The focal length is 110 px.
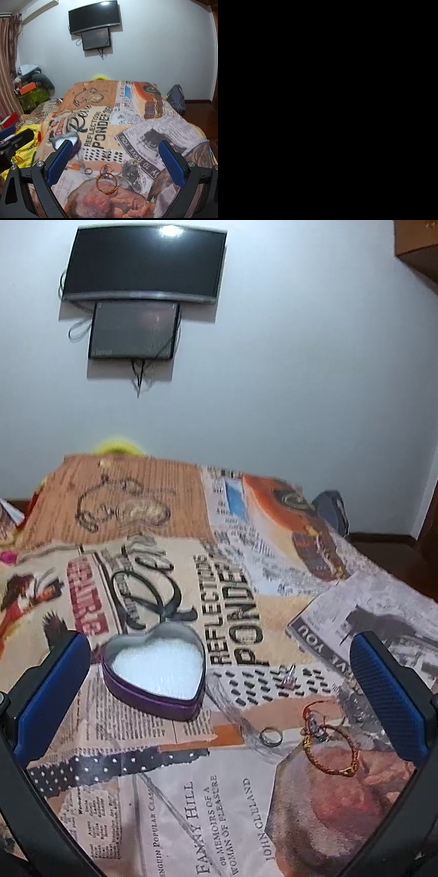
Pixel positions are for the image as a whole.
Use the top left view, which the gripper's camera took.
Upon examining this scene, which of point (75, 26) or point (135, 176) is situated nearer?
point (135, 176)

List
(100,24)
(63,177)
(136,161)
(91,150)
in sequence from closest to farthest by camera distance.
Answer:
1. (63,177)
2. (136,161)
3. (91,150)
4. (100,24)

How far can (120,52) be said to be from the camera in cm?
136.1

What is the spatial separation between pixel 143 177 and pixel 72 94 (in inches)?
29.21

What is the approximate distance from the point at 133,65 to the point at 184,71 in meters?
0.853

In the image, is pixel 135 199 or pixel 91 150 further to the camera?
pixel 91 150

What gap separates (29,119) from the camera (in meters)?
0.851

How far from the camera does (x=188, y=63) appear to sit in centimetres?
123.7

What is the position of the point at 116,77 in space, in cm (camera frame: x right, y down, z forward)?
(10.7, -46.8, 155.4)

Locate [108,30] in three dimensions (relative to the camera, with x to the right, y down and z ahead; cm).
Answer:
(-2.3, -104.7, 115.5)

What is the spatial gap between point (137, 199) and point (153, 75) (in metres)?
1.584

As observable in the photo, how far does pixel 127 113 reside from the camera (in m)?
0.522

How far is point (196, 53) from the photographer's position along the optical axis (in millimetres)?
1113

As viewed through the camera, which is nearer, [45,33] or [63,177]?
[63,177]

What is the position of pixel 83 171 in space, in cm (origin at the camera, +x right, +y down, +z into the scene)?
(-7.2, 17.3, 25.9)

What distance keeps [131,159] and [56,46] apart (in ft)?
6.065

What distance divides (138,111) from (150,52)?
1.169m

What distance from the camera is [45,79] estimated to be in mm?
1515

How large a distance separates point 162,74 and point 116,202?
1652mm

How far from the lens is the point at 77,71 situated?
5.144ft

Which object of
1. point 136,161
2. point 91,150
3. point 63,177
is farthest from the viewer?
point 91,150

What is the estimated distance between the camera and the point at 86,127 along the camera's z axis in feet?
1.365

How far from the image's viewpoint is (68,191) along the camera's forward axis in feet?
0.646
